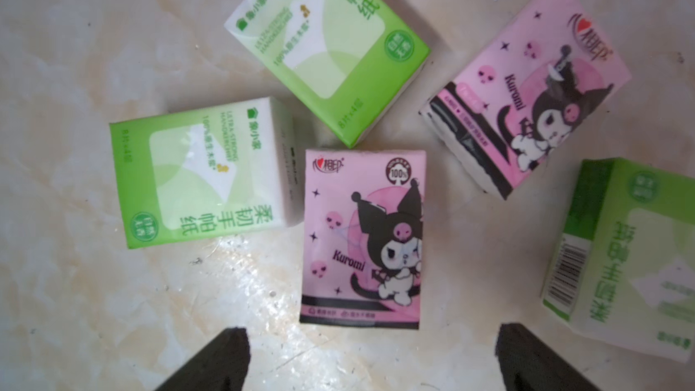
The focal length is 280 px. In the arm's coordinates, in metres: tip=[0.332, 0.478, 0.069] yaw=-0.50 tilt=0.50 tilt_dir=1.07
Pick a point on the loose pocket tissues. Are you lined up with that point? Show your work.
Loose pocket tissues: at (363, 238)
Where the gripper would land: (369, 319)
Error right in the image ≈ -0.002 m
Error up in the image ≈ 0.033 m
Image right, in the arm's axes = (cos(yaw), sin(yaw)) = (cos(-0.50), sin(-0.50)) = (0.878, -0.479)
Image up, in the arm's axes = (-sin(yaw), cos(yaw)) = (0.479, 0.878)
Move = error right × image right + error up × image up = -0.002 × (0.878, -0.479) + 0.033 × (0.479, 0.878) = (0.014, 0.030) m
New position = tip + move = (0.332, 0.478) + (0.014, 0.030) = (0.346, 0.508) m
Length of the move = √(0.014² + 0.030²) = 0.033 m
Lined up (within 0.02 m)? 0.033 ≥ 0.02, so no
